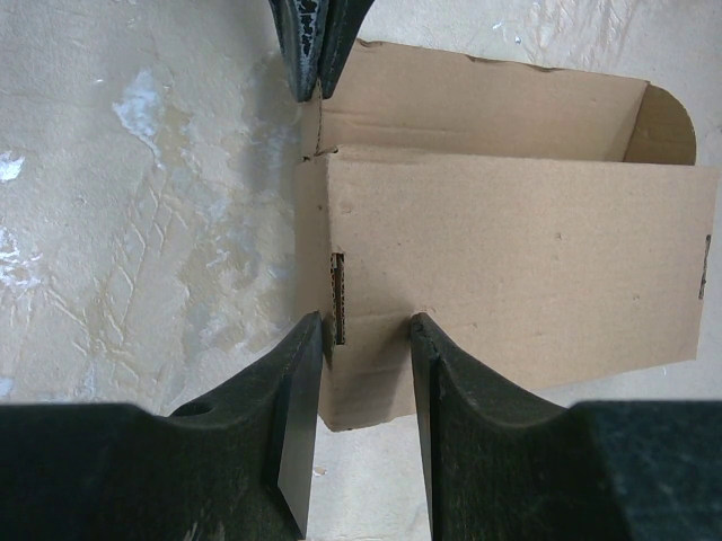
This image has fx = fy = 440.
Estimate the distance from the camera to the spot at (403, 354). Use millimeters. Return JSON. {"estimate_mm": 151}
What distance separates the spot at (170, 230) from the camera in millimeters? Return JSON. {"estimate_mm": 168}
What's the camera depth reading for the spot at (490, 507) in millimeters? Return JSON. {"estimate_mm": 64}
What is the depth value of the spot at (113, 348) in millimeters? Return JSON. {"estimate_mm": 167}
